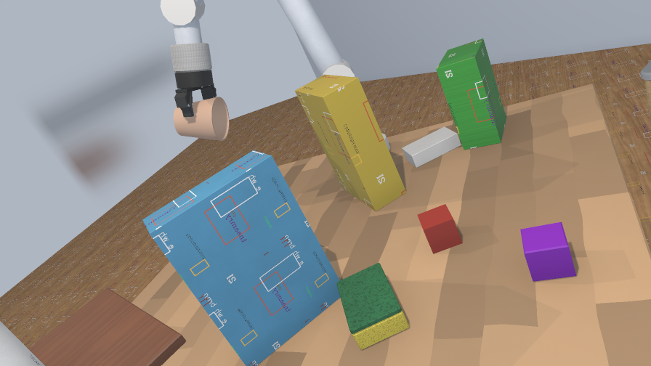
Input: Next, the distance between the cup at (204,120) and the box at (472,94). [m] A rough figure will do. Answer in JSON.
Output: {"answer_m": 0.50}
Input: Next, the distance between the sponge at (370,306) and the block at (439,229). [m] A rough figure will do. Answer in JSON.
Output: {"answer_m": 0.14}
Input: Next, the distance between point (492,116) and point (75,328). [m] A rough figure will do. Answer in JSON.
Output: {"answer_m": 0.65}
Input: Next, the distance between point (511,297) and point (434,257). [m] A rough figure will do. Answer in JSON.
Output: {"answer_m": 0.12}
